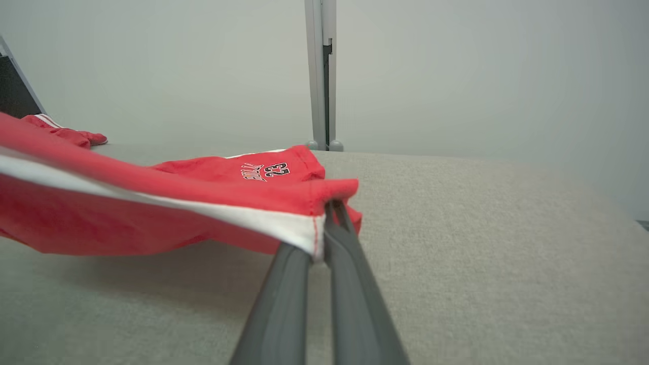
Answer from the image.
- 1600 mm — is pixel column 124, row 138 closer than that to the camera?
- yes
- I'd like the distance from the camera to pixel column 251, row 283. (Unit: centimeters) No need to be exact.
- approximately 21 cm
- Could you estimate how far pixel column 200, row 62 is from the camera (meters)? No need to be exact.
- approximately 0.64 m
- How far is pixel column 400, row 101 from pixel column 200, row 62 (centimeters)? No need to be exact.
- approximately 52 cm
